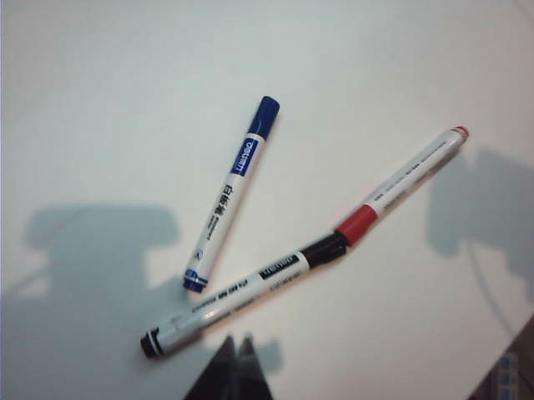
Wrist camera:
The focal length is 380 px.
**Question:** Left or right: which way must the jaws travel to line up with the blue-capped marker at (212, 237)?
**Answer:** Easy: left.

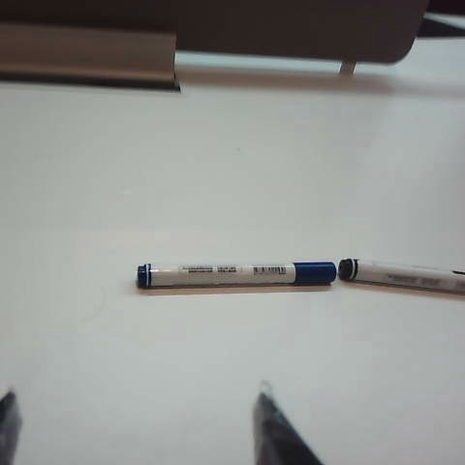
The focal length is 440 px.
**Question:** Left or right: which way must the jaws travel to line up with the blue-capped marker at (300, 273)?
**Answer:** Easy: right.

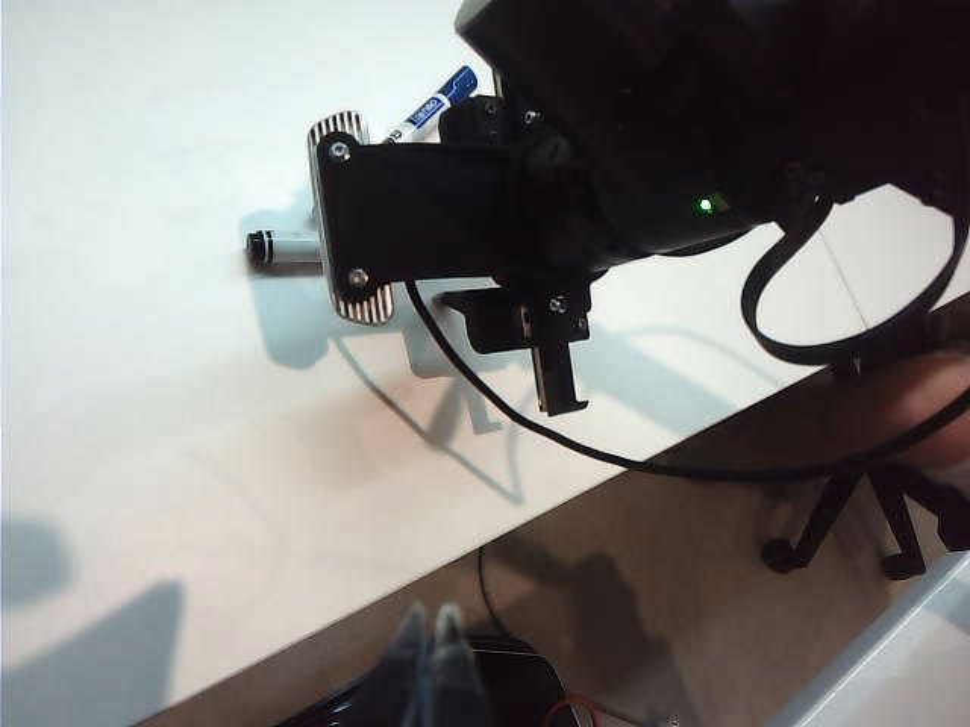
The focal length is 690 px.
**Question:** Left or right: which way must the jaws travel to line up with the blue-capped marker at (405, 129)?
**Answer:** Easy: left.

